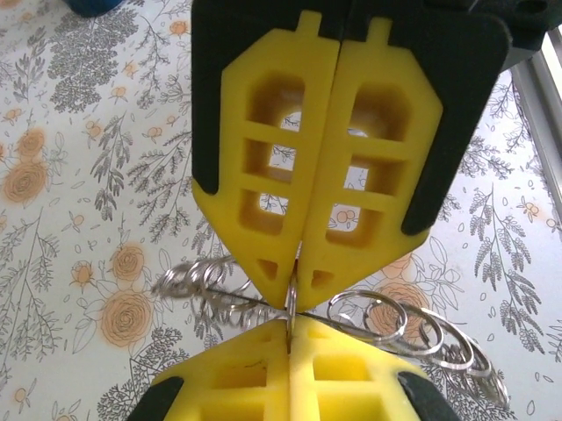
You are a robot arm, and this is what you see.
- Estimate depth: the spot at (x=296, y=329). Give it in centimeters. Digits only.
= 8.3
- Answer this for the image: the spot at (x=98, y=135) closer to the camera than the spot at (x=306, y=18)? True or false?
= false
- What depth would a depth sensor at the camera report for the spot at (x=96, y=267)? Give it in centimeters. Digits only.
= 26.9
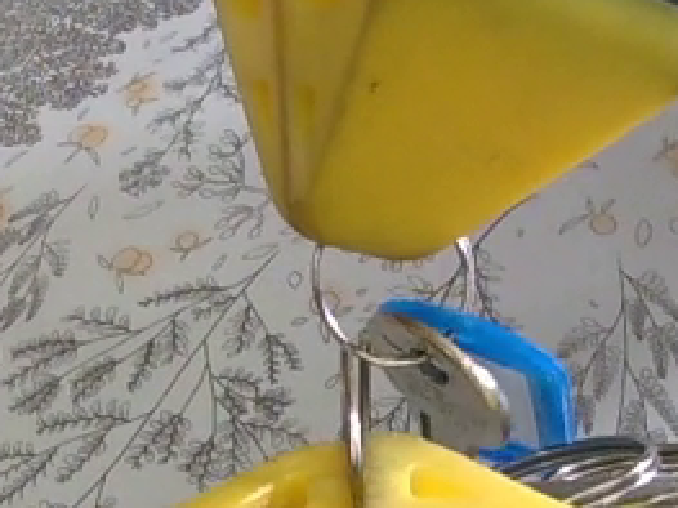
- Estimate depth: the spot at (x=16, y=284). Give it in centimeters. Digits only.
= 32.8
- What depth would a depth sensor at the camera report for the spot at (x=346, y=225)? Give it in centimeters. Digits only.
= 9.6
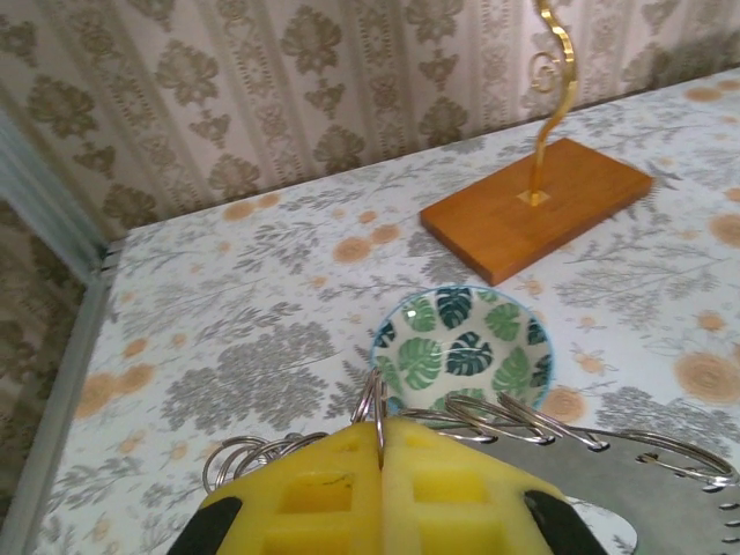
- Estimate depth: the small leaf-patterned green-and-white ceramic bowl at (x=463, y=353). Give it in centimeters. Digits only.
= 35.9
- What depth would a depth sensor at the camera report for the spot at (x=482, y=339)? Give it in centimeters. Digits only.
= 35.6
